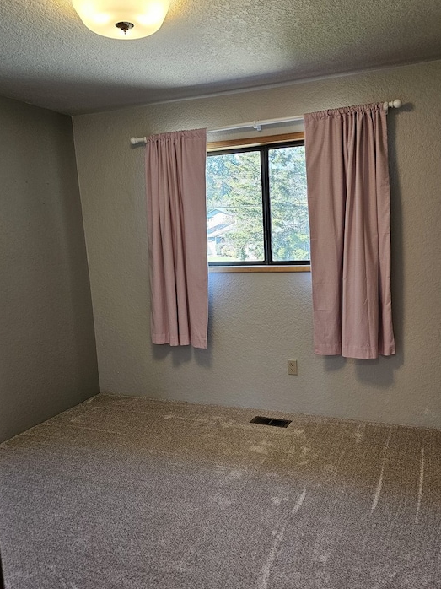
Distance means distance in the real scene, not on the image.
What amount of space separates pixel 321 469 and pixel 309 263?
136cm

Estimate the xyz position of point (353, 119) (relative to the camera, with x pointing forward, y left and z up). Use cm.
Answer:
(288, -83, 109)

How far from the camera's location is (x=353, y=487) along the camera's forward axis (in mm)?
2350

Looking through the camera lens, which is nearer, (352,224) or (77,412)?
(352,224)

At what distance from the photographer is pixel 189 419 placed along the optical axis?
335cm

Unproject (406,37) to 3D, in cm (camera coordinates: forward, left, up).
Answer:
(239, -96, 132)

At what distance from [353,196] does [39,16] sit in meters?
1.92

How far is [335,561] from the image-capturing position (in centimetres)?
183

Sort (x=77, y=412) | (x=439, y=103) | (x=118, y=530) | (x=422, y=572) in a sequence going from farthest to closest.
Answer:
(x=77, y=412) > (x=439, y=103) > (x=118, y=530) > (x=422, y=572)

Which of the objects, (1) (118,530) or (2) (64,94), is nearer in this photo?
(1) (118,530)

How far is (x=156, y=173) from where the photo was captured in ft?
11.3

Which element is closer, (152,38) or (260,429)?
(152,38)

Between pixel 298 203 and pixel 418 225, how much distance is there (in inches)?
31.8

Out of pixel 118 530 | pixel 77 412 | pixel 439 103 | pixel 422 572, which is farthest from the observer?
pixel 77 412

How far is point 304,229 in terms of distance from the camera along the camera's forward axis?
3.23 m

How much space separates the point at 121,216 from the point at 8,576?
8.35 ft

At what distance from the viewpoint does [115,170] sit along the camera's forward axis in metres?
3.69

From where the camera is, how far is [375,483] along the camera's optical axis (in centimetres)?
237

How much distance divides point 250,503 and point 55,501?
3.24ft

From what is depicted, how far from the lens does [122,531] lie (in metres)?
2.11

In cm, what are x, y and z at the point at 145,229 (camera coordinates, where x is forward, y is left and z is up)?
(366, 58, 50)

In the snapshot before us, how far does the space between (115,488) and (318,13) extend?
2.52 metres

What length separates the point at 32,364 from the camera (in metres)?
3.42
